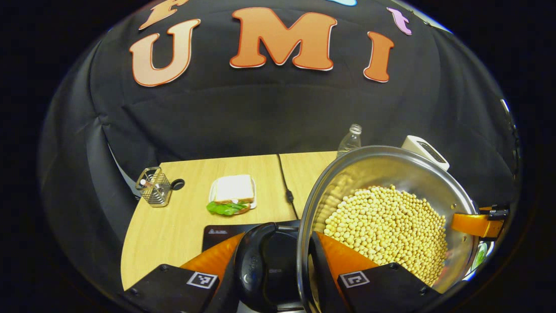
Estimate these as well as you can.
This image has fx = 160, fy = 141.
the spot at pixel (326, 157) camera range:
49 centimetres
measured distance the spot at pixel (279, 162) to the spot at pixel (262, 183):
10 centimetres
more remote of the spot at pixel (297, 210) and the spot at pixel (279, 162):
the spot at pixel (279, 162)
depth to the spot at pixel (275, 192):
36 centimetres
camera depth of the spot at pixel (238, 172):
42 centimetres
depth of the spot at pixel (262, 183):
38 centimetres
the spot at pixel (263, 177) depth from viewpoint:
40 centimetres
